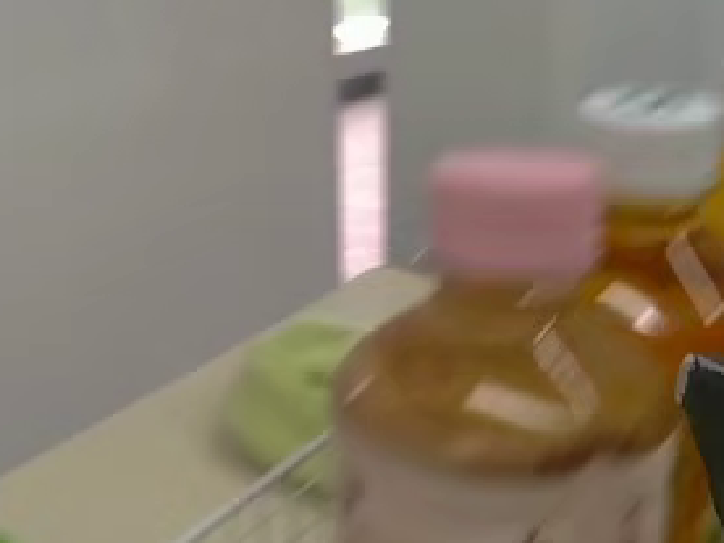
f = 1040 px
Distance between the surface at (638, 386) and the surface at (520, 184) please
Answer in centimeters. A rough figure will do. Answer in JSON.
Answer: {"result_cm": 4}
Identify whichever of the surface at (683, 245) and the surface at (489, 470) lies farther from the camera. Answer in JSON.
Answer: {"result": "surface at (683, 245)"}
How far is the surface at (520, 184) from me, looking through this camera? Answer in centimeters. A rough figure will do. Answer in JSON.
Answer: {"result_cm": 20}
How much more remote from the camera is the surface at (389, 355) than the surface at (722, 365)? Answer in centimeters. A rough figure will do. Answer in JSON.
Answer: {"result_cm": 11}
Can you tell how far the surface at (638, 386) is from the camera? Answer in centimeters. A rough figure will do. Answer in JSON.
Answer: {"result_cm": 20}
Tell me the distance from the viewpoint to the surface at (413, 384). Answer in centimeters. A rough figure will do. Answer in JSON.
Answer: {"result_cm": 20}
